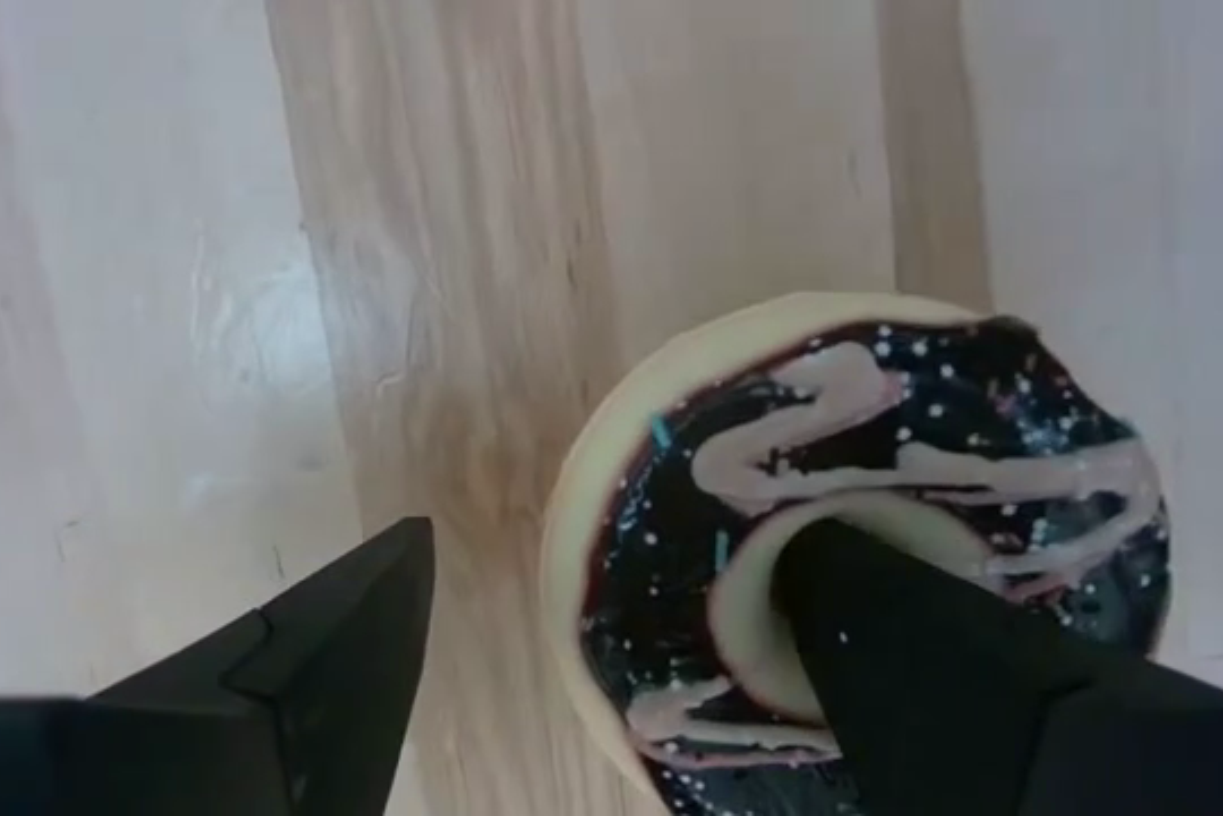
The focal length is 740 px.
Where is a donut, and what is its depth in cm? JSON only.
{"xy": [888, 411], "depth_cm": 8.7}
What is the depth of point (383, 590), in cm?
8.1
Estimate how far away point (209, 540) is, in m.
0.12
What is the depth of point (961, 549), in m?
0.09
